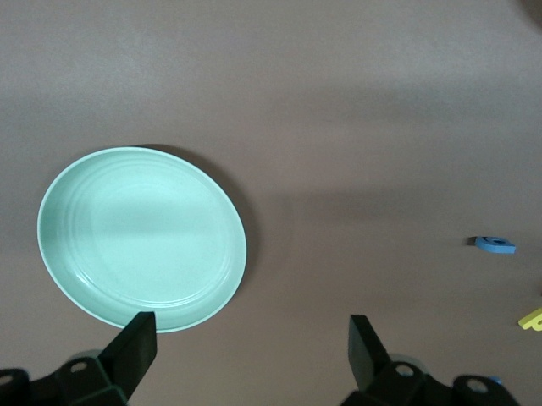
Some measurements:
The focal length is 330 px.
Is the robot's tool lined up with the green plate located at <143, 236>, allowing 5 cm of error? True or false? False.
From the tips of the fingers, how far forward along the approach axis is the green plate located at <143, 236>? 18 cm.
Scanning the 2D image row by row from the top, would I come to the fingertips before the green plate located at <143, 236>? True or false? False.
